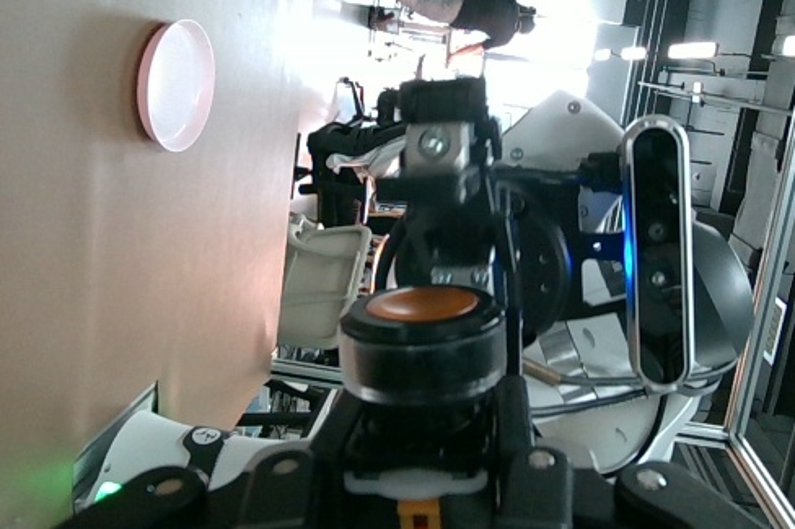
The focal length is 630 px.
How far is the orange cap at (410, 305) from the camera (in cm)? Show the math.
True span ≈ 2.5 cm
Edge pixels: (368, 305), (478, 305)
Span in pixels = 478 - 368 = 110 px
Depth = focal length * true span / span in pixels = 630 * 2.5 / 110 = 14.3 cm
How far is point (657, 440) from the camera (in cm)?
51.3
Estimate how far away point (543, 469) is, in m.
0.114
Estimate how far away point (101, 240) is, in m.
0.807
